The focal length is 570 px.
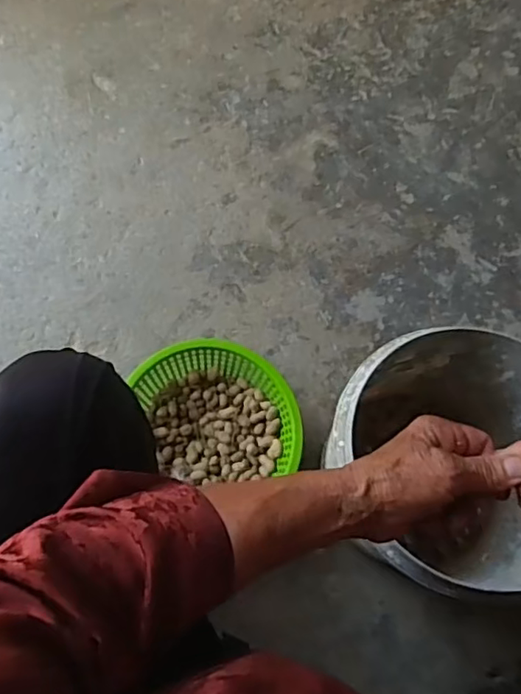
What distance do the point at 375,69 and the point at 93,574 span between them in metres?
1.065

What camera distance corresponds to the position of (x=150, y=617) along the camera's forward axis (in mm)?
326

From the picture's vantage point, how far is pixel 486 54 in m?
1.120

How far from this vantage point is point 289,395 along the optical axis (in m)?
0.758

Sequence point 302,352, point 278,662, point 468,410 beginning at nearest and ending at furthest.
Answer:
point 278,662 < point 468,410 < point 302,352

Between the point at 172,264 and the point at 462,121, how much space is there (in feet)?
1.986

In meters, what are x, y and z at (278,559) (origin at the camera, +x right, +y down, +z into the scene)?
(0.010, 0.133, 0.371)

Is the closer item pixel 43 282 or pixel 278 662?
pixel 278 662

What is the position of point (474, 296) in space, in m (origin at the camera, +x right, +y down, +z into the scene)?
(0.336, -0.083, 0.926)

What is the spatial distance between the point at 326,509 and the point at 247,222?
2.127ft

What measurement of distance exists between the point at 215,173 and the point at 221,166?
0.060ft

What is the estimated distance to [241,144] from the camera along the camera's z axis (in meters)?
0.999

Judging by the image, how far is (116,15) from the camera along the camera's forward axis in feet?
3.620

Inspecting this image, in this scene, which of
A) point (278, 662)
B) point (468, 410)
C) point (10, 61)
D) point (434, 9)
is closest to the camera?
point (278, 662)

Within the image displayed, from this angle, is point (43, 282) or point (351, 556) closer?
point (351, 556)

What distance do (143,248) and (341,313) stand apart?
0.338m

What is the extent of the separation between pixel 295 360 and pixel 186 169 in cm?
39.2

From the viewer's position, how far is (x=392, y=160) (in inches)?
39.64

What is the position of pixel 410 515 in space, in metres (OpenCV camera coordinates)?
(0.095, 0.108, 0.387)

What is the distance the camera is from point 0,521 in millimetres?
365

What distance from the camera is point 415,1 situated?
45.69 inches

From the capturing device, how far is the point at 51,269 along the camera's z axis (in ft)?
2.931

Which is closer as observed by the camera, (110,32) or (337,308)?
(337,308)
